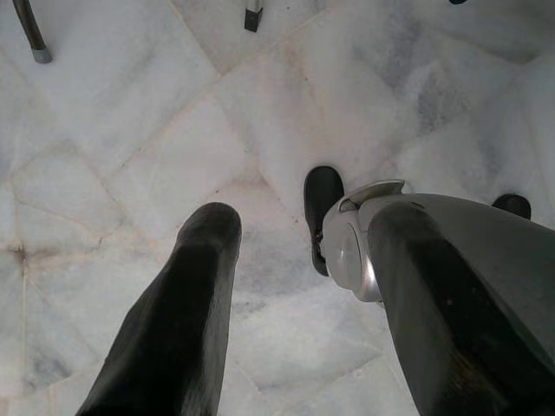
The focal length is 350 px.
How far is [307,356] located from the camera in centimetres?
64.2

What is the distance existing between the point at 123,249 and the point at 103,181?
0.125 metres

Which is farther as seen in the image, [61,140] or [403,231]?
[61,140]

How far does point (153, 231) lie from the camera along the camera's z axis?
619 mm

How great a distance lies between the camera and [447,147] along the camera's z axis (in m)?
0.584

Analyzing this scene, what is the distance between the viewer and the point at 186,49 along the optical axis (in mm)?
570

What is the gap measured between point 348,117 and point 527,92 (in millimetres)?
296

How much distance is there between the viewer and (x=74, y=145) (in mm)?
598

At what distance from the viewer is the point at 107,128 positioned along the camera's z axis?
1.944ft

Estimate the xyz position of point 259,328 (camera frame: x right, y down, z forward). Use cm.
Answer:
(-3.3, 21.9, 63.8)

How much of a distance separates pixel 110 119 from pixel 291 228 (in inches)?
14.24

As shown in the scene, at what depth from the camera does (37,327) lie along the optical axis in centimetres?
65.1

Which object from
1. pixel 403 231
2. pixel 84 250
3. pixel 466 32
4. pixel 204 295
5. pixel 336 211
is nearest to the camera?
pixel 204 295

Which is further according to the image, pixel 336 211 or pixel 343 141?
pixel 343 141

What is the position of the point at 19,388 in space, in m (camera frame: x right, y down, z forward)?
(-0.499, 0.347, 0.669)

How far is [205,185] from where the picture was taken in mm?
603

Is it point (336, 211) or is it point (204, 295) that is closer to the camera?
point (204, 295)

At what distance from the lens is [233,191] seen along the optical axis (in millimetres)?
604

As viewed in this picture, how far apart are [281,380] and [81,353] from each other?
383mm

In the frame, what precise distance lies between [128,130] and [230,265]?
0.580 meters

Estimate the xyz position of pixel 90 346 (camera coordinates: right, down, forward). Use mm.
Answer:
(-353, 259, 653)

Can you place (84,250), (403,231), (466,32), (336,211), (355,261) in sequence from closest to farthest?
(403,231), (355,261), (336,211), (466,32), (84,250)

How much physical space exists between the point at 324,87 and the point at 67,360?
691mm
